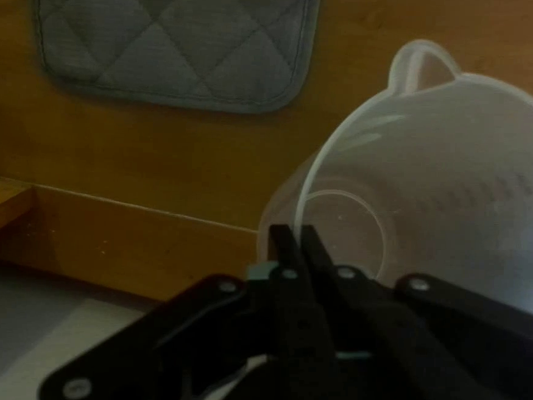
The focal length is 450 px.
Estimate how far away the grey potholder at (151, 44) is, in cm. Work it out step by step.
Real size ~ 20.4 cm
Edge pixels: (38, 44), (311, 44)
Size in the image = 311 - 38 = 273 px
Distance from the camera = focal length * real size / size in the image = 450 * 20.4 / 273 = 33.6 cm
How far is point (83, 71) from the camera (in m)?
0.34
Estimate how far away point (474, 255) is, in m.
0.22
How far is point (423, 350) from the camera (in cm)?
8.9
